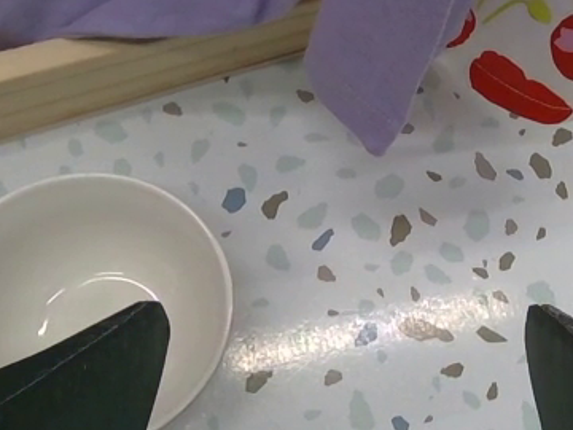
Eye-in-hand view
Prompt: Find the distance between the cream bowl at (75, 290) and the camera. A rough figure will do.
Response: 13 inches

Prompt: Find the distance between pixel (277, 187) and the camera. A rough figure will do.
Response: 14 inches

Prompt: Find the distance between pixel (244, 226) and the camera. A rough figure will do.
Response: 14 inches

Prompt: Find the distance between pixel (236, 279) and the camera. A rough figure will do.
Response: 13 inches

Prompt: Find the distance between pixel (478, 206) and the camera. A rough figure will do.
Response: 15 inches

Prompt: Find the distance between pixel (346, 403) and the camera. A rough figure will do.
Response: 12 inches

